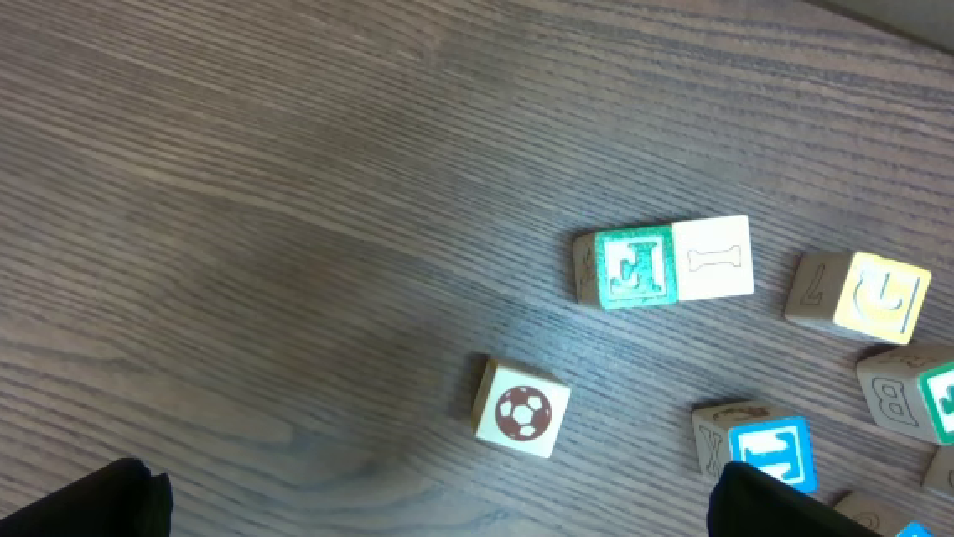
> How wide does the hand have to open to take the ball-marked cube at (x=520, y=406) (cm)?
3.3
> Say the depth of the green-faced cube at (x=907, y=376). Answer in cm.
21.3
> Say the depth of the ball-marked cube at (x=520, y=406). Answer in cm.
21.1
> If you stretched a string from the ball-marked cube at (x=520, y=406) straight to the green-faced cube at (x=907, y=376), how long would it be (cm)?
15.5
